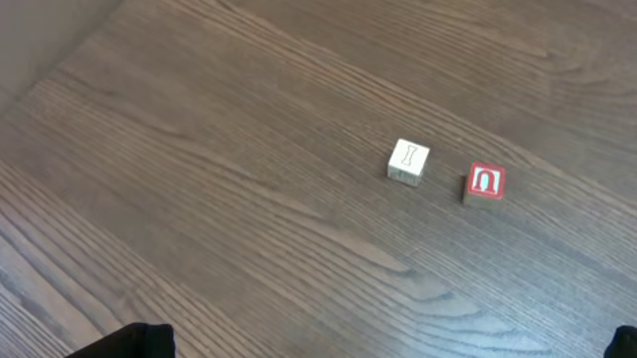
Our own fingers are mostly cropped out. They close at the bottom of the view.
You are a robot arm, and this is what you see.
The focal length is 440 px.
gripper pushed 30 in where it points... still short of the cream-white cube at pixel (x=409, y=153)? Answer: no
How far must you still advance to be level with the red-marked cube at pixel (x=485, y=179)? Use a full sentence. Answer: Along the gripper's pointing direction, the red-marked cube at pixel (x=485, y=179) lies ahead of the fingertips by 28.5 cm.
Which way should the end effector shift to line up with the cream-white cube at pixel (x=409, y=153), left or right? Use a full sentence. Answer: Relative to the gripper, the cream-white cube at pixel (x=409, y=153) is on the right.
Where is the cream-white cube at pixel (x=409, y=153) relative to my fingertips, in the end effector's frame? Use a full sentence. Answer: Using the gripper's own axes, the move from the fingertips to the cream-white cube at pixel (x=409, y=153) is 3.3 cm to the right, 7.1 cm down and 30.6 cm forward.
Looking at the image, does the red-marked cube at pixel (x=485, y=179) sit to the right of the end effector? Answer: yes
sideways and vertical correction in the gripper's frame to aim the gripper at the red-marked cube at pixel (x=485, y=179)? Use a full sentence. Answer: In the end effector's frame, pointing the fingers straight at the red-marked cube at pixel (x=485, y=179) calls for a shift of 9.9 cm to the right and 8.7 cm down.
